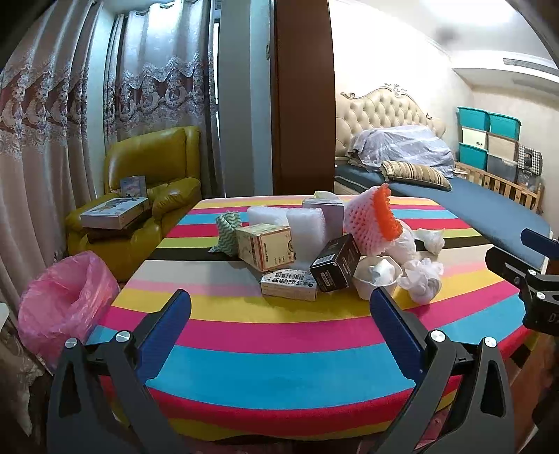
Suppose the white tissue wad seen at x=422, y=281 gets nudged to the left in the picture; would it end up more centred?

yes

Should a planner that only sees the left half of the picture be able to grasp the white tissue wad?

no

